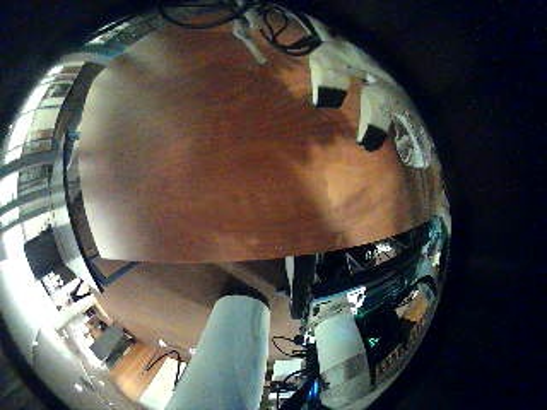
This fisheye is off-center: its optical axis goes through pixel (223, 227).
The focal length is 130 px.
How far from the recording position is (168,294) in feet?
4.62

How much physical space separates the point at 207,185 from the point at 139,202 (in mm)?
104

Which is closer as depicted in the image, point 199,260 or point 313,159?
point 313,159

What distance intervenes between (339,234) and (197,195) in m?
0.16

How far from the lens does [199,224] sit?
14.2 cm

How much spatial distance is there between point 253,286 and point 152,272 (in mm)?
1139

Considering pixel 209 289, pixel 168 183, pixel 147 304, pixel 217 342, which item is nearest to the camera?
pixel 168 183

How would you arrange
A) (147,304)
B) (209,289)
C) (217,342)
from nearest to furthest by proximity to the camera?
(217,342) → (209,289) → (147,304)

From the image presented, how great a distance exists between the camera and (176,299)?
1391 millimetres

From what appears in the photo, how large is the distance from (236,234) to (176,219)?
0.238ft

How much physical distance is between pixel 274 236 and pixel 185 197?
0.338 feet

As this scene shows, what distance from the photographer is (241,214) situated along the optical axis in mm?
126

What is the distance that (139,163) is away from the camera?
138 millimetres

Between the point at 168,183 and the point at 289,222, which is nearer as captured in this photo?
the point at 289,222

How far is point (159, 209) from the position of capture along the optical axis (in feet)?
0.49

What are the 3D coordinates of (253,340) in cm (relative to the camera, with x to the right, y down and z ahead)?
(19.2, 69.4, 60.2)

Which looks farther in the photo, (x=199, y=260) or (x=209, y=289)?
(x=209, y=289)

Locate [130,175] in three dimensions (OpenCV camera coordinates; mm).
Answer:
(-127, -73, 147)

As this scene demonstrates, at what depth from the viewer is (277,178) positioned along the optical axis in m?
0.11

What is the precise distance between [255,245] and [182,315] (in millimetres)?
1897

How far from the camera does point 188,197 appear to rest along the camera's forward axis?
0.442 feet

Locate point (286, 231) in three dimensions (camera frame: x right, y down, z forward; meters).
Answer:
(0.064, 0.004, 0.119)

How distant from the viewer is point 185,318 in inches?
58.97
